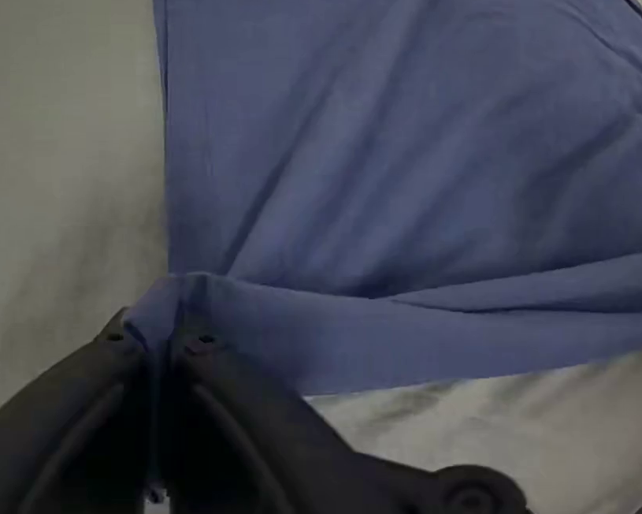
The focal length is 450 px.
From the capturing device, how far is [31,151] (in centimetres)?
16.9

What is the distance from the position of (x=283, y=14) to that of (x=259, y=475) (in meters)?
0.253

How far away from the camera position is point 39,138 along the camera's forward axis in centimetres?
17.3

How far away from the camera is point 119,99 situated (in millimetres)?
194

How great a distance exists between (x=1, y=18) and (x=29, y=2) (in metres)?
0.023

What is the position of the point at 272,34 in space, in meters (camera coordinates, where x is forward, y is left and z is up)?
(0.235, 0.023, 0.127)

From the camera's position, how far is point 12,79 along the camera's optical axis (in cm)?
17.9

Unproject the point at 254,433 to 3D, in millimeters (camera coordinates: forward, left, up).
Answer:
(75, 9, -31)

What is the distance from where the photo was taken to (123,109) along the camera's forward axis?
19.3 cm

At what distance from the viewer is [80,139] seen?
0.180 meters

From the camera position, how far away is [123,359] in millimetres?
87

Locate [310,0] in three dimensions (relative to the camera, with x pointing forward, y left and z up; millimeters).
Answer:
(256, -2, 161)

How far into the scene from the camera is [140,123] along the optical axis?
0.193 meters

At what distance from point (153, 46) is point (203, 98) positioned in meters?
0.052

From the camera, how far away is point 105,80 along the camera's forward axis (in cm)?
19.6
